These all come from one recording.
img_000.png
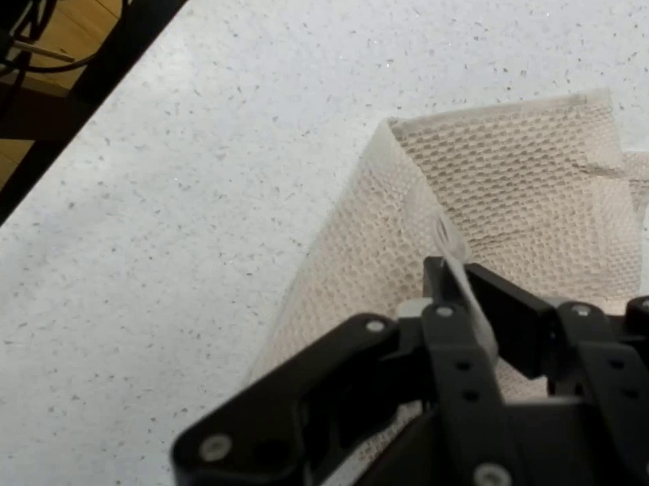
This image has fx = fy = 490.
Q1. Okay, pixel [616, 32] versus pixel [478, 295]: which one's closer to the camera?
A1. pixel [478, 295]

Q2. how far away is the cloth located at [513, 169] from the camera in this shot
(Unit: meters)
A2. approx. 0.24 m

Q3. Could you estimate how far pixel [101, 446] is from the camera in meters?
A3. approx. 0.26 m

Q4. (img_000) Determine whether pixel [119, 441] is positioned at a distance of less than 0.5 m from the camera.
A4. yep

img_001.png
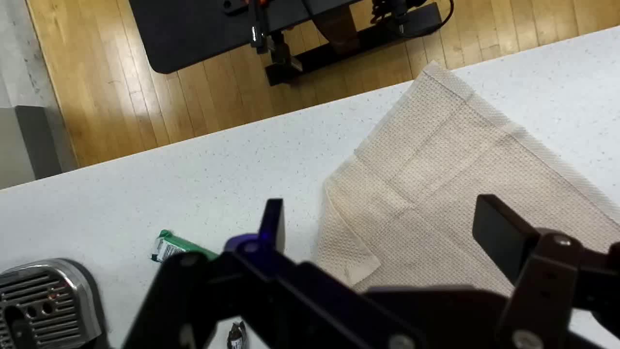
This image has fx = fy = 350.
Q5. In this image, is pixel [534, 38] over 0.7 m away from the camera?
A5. yep

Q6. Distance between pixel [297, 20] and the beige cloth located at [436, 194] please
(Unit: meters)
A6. approx. 0.32 m

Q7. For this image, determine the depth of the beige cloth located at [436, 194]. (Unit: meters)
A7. approx. 0.45 m

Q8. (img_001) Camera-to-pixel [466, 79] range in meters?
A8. approx. 0.43 m

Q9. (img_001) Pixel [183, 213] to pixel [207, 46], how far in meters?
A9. approx. 0.26 m

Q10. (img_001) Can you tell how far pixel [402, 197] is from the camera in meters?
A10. approx. 0.46 m

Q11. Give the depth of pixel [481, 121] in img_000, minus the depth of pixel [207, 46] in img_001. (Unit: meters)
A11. -0.31 m

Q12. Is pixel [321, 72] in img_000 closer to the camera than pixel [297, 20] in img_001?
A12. yep

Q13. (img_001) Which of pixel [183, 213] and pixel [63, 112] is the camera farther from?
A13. pixel [63, 112]

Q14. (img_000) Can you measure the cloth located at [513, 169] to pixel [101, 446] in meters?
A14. approx. 0.25 m

